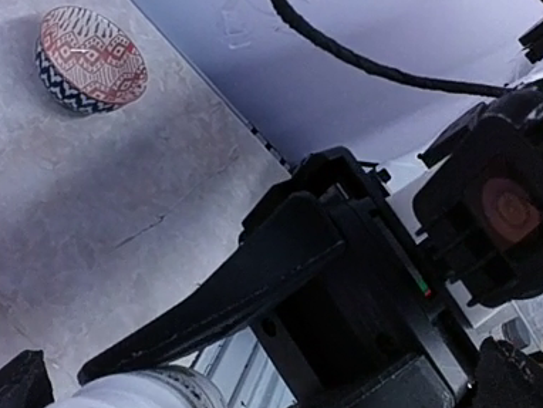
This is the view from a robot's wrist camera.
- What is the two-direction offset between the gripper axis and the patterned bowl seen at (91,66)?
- Left 16.9 cm, down 6.8 cm
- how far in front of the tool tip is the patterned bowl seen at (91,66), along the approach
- 40.8 cm
